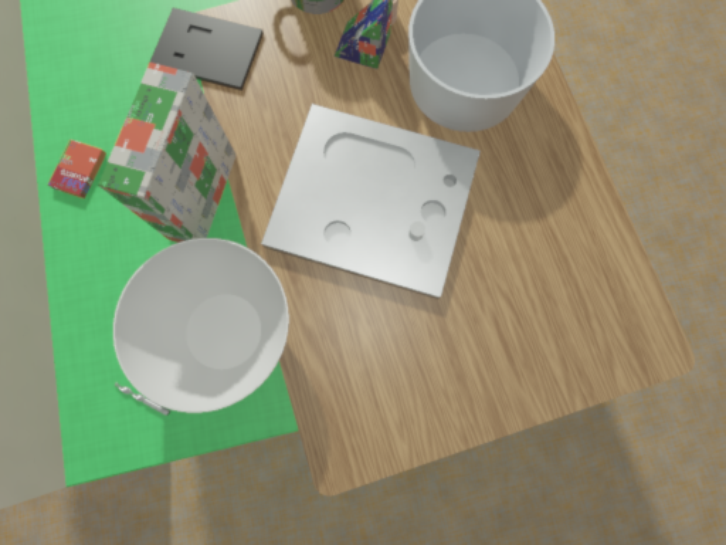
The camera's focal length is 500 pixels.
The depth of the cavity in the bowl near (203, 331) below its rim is 0.080 metres.
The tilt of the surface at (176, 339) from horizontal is 52°.
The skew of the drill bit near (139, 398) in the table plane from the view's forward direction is 64°.
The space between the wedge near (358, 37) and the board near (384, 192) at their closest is 0.079 metres.
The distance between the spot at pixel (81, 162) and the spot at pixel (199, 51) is 0.197 metres.
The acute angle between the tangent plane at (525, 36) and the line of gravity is 6°.
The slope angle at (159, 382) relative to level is 67°.
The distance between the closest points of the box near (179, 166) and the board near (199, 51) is 0.084 metres.
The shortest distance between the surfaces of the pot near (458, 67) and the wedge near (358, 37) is 0.031 metres.
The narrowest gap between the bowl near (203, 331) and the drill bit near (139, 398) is 0.045 metres.
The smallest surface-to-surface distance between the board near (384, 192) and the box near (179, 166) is 0.067 metres.
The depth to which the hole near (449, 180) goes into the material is 0.014 metres.
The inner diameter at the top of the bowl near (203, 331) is 0.162 metres.
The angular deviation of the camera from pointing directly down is 13°.
